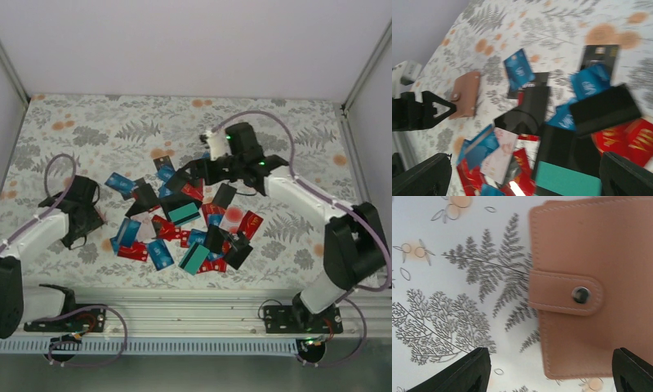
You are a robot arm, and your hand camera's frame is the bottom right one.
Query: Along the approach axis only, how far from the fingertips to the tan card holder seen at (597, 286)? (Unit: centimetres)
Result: Still 2.0 cm.
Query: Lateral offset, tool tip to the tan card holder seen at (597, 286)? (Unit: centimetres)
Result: 2.5 cm to the right to line up with the tan card holder seen at (597, 286).
